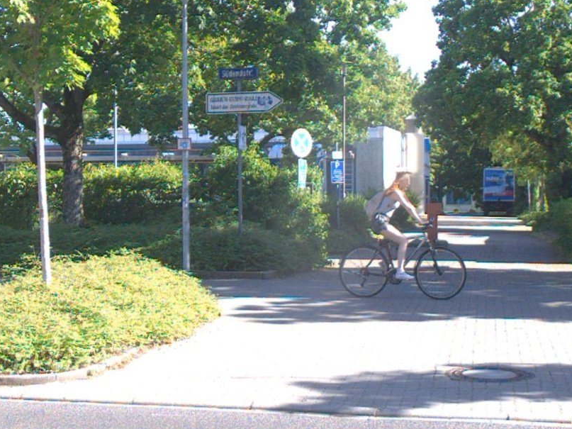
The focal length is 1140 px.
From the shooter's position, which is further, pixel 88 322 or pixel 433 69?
pixel 433 69

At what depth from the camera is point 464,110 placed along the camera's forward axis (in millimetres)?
48647

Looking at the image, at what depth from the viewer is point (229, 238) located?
19.5 metres

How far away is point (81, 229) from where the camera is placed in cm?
2134

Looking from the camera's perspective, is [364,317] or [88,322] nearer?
[88,322]

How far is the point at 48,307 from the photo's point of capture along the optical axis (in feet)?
37.0

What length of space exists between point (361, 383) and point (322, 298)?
240 inches

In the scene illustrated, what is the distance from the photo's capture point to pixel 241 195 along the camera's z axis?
23.0 m

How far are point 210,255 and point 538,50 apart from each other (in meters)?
31.4

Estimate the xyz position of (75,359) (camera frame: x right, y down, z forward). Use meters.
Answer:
(-1.98, 1.30, 10.64)

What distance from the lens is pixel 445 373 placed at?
416 inches

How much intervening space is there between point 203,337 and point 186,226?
641cm

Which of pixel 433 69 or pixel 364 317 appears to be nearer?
pixel 364 317

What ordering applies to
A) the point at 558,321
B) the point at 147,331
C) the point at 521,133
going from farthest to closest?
the point at 521,133
the point at 558,321
the point at 147,331

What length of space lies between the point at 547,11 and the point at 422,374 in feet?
131

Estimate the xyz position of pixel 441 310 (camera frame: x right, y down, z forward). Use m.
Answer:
(2.00, 1.19, 15.01)

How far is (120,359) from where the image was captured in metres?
11.1

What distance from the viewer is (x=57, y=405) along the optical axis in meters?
9.24

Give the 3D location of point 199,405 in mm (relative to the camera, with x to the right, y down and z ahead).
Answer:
(-711, 1496, 9401)

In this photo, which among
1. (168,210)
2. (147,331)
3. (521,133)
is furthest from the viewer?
(521,133)

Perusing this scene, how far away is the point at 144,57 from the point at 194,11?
1494 mm

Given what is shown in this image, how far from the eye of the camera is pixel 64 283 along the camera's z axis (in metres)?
12.2

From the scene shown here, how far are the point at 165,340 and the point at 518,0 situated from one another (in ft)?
126
